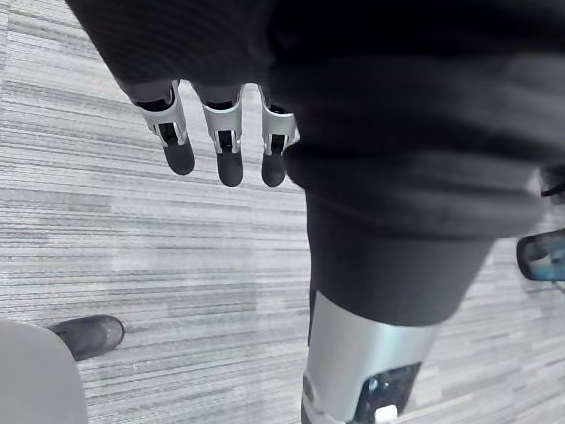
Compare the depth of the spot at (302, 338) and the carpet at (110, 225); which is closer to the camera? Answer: the carpet at (110, 225)
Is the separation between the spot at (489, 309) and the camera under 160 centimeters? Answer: yes
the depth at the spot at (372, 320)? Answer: 6.3 centimeters
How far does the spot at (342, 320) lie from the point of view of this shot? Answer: 6.5 centimeters
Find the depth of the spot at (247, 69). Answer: 7.6 centimeters
